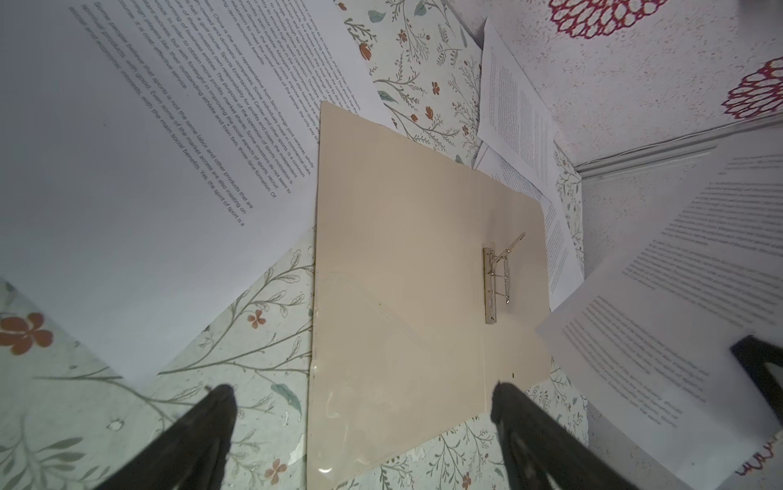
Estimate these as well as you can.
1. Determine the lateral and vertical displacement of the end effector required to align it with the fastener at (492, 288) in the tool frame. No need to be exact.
18 cm right, 14 cm down.
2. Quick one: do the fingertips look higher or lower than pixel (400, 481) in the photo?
Higher.
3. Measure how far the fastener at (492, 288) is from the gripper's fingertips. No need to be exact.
About 35 cm.
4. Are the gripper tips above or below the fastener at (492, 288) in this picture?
Below.
